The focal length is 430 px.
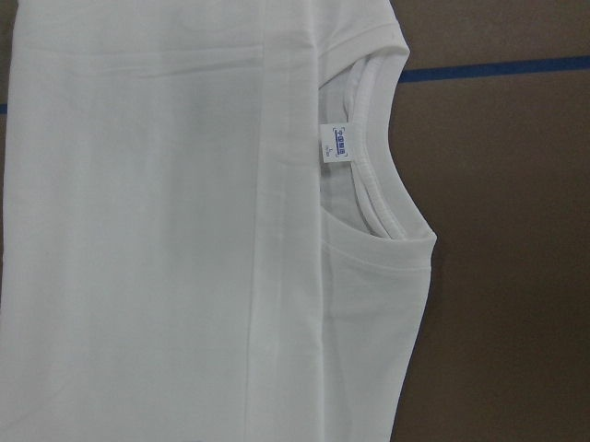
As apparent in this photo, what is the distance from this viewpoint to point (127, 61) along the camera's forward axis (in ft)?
1.25

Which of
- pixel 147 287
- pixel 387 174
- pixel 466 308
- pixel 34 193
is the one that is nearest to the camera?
pixel 466 308

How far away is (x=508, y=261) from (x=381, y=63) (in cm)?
17.6

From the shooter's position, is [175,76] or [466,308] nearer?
[466,308]

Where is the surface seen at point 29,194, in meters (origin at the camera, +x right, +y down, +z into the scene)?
(-0.237, -0.022, 0.378)

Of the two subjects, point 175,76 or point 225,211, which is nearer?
point 225,211

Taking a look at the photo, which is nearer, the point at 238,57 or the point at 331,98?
the point at 331,98

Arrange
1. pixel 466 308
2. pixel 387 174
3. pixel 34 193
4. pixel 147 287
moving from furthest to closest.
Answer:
pixel 34 193
pixel 147 287
pixel 387 174
pixel 466 308

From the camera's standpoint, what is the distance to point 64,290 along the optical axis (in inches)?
14.20

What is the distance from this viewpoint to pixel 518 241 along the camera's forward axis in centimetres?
29.9

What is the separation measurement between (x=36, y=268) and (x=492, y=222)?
37.3 centimetres

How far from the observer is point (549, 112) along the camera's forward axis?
307mm

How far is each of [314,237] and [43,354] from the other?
0.25m

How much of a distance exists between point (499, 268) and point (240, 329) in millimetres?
194

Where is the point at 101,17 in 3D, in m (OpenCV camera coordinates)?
(-0.180, -0.187, 0.394)

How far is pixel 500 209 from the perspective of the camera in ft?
1.00

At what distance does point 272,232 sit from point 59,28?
0.956ft

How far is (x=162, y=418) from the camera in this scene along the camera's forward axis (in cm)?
32.8

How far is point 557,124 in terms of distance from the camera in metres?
0.30

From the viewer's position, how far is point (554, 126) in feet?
1.00

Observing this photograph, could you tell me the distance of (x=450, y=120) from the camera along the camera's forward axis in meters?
0.32

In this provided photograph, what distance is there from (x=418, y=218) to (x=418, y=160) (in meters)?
0.04

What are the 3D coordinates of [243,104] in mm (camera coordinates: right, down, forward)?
(-43, -95, 350)
